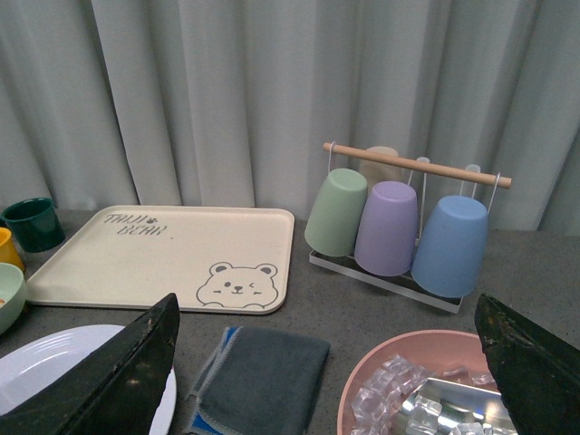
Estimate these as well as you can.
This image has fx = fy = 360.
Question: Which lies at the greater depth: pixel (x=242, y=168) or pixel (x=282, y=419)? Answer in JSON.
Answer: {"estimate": "pixel (x=242, y=168)"}

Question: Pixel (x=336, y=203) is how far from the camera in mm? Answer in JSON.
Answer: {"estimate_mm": 464}

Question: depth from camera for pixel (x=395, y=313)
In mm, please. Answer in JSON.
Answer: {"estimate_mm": 486}

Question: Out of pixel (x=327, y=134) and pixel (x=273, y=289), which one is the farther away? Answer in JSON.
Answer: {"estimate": "pixel (x=327, y=134)"}

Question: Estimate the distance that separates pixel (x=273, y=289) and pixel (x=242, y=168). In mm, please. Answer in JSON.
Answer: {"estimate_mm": 246}

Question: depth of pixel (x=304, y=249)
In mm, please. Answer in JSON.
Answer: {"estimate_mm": 616}

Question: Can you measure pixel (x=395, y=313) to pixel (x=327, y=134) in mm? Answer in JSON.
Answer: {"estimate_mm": 309}

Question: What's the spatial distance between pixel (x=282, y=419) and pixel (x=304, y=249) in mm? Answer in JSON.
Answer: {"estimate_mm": 310}

